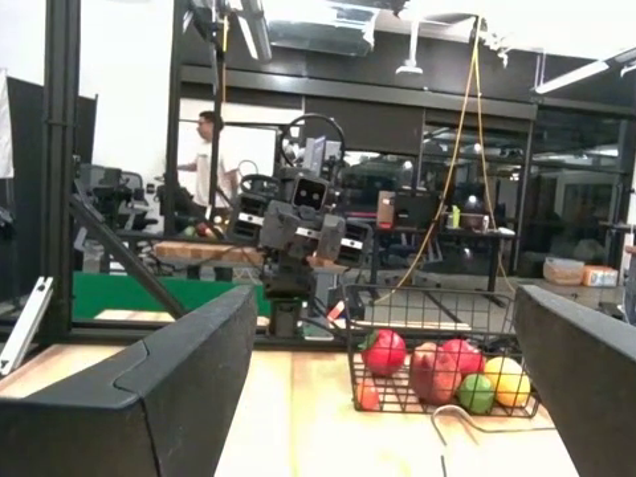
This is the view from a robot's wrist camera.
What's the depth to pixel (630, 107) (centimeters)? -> 461.1 cm.
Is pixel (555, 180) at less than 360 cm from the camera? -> No.
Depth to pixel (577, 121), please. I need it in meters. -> 4.747 m.
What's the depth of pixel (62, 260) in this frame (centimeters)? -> 70.5 cm.
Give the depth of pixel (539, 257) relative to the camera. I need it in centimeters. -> 492.5 cm.
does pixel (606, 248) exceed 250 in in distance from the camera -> No.
